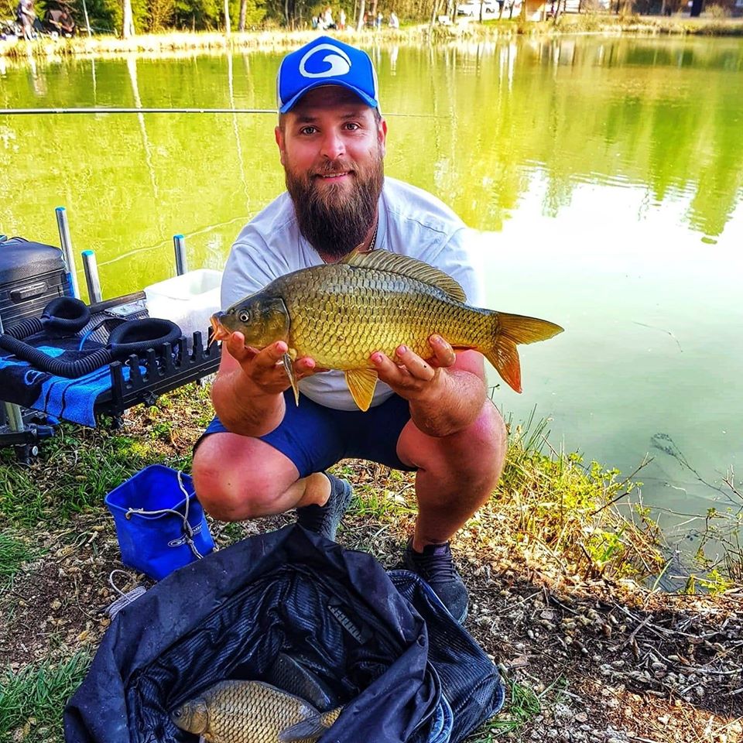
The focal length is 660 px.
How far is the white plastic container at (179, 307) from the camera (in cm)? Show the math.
Opposite edges: (145, 305), (221, 305)
Real size ≈ 28.5 cm
Size in pixels = 221 − 145 = 76 px
Distance = focal length × real size ÷ size in pixels = 660 × 28.5 ÷ 76 = 247.5 cm
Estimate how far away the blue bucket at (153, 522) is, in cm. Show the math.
Opposite edges: (138, 471), (175, 570)
Real size ≈ 25.6 cm
Size in pixels = √((175 − 138)² + (570 − 471)²) = 106 px
Distance = focal length × real size ÷ size in pixels = 660 × 25.6 ÷ 106 = 159.4 cm
